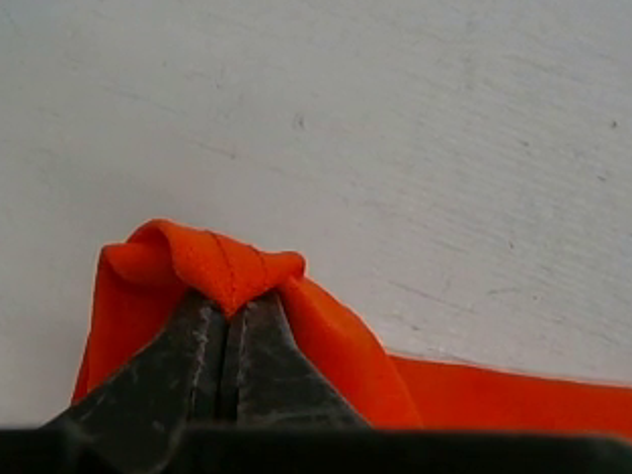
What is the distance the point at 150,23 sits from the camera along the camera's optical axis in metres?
0.276

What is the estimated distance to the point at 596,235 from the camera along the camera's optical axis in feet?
0.901

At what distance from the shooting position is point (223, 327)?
0.120m

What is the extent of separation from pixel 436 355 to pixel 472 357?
12 mm

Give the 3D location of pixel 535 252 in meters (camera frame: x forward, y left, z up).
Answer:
(0.270, -0.073, -0.005)

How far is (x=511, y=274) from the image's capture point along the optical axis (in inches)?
10.52

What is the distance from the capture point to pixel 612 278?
271 millimetres

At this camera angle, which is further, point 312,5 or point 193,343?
point 312,5

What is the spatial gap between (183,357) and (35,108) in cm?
18.6

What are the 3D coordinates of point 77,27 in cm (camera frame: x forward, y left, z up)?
(27.2, 8.4, 7.4)

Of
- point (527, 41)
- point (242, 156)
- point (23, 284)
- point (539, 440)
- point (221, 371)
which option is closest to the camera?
point (539, 440)

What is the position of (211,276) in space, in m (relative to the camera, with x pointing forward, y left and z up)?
(0.134, 0.018, -0.007)

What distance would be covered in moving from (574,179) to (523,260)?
36mm

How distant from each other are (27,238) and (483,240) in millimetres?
149

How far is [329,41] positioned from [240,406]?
0.702 feet

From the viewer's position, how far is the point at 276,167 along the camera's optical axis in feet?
0.876

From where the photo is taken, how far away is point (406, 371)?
9.83 inches

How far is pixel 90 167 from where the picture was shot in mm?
259

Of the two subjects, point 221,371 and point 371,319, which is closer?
point 221,371

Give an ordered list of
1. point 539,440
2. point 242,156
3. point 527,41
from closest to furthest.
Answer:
point 539,440
point 242,156
point 527,41

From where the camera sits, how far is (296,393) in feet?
0.303

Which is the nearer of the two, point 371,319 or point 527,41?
point 371,319
